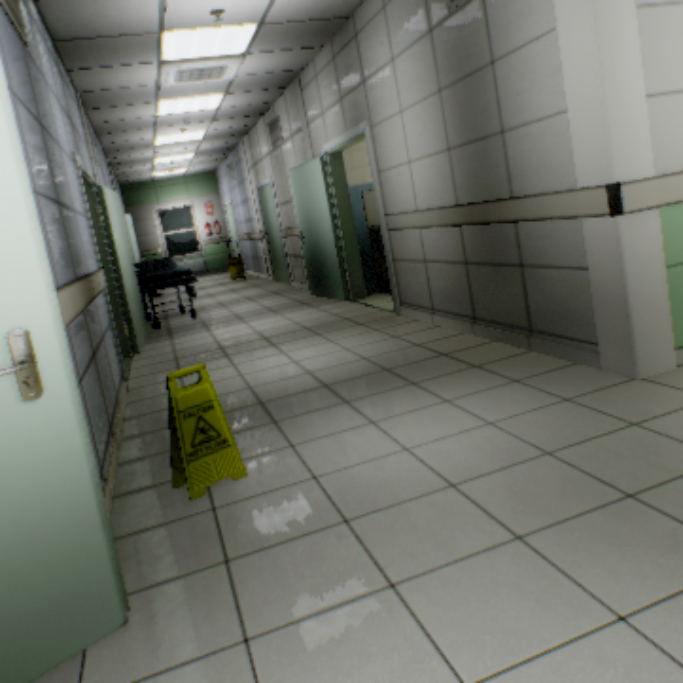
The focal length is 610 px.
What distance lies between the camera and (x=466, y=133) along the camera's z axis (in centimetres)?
464

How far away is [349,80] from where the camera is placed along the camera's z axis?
6670 mm

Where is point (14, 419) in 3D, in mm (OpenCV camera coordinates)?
(-989, 224, 1864)

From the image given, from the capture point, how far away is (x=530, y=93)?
150 inches

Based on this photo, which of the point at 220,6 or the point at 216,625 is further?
the point at 220,6

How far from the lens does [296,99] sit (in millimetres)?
8848

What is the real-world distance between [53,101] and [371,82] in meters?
3.10

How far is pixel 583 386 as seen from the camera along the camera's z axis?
3618 millimetres

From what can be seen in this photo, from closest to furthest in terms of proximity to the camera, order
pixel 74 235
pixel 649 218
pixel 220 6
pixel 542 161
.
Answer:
pixel 649 218
pixel 542 161
pixel 74 235
pixel 220 6

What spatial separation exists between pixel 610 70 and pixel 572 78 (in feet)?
0.76

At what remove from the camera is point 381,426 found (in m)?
3.59

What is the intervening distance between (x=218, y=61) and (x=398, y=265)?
10.6ft

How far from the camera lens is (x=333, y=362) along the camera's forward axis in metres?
5.28

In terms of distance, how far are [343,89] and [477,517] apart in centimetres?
580

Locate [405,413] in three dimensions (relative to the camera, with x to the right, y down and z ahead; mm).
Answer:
(391, 415, 3727)

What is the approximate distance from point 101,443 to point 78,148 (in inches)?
151

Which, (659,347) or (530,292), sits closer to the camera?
(659,347)

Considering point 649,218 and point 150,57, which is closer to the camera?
point 649,218

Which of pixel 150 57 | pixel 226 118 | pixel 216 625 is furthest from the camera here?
pixel 226 118

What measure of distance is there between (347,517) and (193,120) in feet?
30.6

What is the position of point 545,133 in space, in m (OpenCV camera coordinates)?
(1.31, -1.35, 3.77)

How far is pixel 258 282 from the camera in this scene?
45.6 ft

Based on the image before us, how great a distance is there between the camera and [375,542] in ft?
7.90
